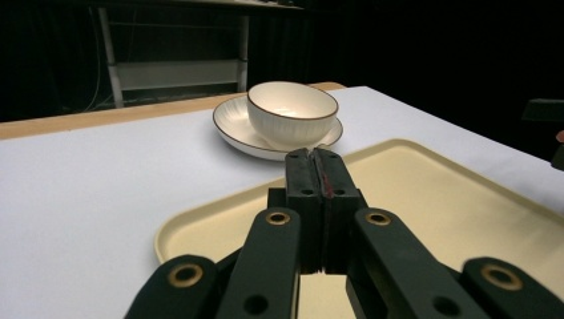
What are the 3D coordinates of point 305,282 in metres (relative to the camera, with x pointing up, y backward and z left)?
(-0.097, -0.227, -0.018)

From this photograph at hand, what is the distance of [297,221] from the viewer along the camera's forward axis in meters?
0.072

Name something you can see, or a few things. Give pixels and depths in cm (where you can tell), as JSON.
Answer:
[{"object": "tray", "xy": [467, 200], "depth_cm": 34.1}, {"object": "white ribbed bowl", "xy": [293, 112]}]

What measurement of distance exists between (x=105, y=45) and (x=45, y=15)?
0.786 ft

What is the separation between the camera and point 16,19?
3.761 feet

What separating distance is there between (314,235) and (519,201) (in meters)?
0.375

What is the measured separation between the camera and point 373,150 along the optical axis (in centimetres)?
40.1

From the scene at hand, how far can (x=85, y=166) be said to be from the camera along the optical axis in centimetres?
31.8

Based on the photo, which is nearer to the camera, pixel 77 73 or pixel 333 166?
pixel 333 166

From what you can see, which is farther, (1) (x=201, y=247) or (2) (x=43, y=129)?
(2) (x=43, y=129)

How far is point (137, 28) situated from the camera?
1.507 metres

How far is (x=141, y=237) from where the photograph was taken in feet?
0.810

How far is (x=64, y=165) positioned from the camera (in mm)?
315

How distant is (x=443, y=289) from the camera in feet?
0.163

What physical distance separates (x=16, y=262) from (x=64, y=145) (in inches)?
6.82

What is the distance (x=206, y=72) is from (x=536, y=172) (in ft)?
5.518

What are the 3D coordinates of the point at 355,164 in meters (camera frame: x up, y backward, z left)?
(-0.006, -0.379, -0.096)

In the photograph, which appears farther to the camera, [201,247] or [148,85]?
[148,85]
